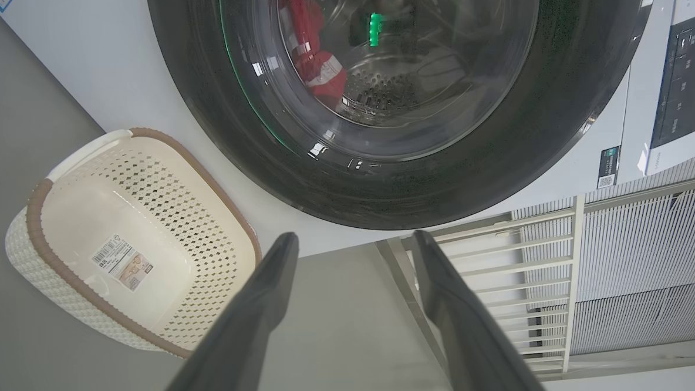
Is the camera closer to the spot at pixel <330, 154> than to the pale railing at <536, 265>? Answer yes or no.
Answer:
Yes
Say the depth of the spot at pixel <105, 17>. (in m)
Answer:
The spot at pixel <105, 17> sits about 0.359 metres away.
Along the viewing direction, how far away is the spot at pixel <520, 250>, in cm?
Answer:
Roughly 172.1 centimetres from the viewpoint.
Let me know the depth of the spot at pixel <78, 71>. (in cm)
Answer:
About 40.6 centimetres from the camera.
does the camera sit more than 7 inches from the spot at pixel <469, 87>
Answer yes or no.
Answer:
Yes
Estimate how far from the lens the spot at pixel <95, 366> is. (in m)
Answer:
Estimated at 0.371 metres.
